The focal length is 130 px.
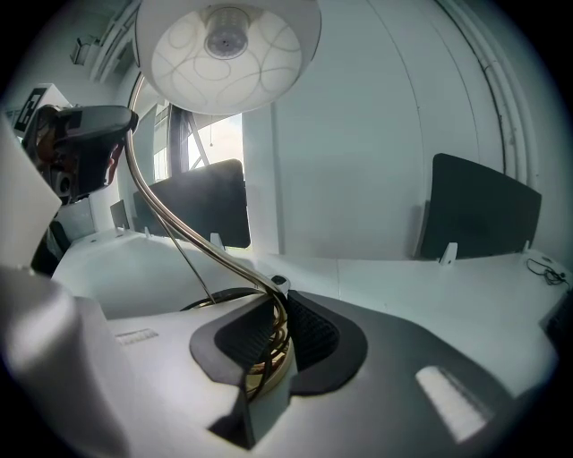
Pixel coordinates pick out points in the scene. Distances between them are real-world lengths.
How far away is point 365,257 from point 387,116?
0.40m

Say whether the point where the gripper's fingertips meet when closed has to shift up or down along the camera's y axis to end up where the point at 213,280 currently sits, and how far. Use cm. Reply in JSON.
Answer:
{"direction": "down", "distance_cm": 5.7}

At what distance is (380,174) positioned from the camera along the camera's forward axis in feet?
0.98

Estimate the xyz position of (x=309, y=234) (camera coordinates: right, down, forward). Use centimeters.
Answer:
(6.7, 2.2, 38.7)

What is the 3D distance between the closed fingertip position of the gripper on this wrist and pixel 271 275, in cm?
18.3

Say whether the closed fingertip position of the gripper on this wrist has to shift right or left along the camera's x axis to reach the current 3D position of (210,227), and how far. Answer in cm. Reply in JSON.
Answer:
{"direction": "left", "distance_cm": 22.1}

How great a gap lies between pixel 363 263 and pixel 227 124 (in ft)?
3.06

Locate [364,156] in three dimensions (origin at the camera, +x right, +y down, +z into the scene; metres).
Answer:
(0.203, -0.181, 0.296)

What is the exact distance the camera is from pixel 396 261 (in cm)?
28.7

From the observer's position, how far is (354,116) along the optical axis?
0.27m

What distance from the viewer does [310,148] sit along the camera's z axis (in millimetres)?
322

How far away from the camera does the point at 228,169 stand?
307 mm

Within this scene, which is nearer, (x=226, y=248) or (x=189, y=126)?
(x=226, y=248)

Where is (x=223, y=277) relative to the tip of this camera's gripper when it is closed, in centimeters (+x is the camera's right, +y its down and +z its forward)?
(-12.4, 5.3, 15.1)

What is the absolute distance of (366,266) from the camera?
0.29 metres

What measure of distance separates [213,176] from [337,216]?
0.35 m

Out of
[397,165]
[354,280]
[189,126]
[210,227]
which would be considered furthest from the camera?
[189,126]

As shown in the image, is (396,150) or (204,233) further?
(204,233)

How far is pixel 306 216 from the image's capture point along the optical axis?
0.38 m

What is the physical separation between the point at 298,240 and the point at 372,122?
0.39 meters

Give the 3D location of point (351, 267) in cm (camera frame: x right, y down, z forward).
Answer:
(15.3, 9.4, 29.3)

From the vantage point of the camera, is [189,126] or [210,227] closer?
[210,227]

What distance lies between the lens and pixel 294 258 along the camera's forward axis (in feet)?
1.17

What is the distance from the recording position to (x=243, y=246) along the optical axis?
364 millimetres

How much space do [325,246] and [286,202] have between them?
171mm

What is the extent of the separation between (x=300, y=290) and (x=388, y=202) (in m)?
0.32

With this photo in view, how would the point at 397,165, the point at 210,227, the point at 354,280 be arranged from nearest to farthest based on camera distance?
the point at 354,280
the point at 397,165
the point at 210,227
